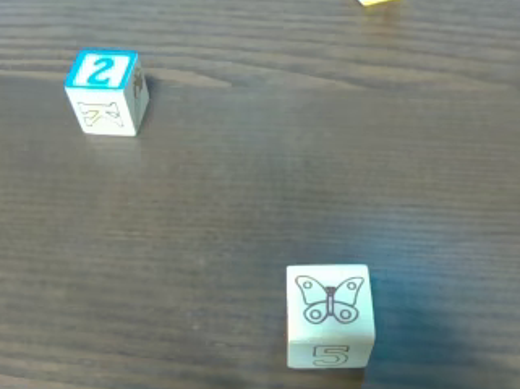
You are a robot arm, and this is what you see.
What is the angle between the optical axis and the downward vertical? 39°
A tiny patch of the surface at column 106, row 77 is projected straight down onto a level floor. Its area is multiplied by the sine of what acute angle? 88°
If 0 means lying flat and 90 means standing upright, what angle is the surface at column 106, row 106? 88°
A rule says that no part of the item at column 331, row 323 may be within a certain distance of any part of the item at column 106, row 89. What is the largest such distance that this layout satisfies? 124 millimetres
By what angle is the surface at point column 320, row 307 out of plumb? 87°
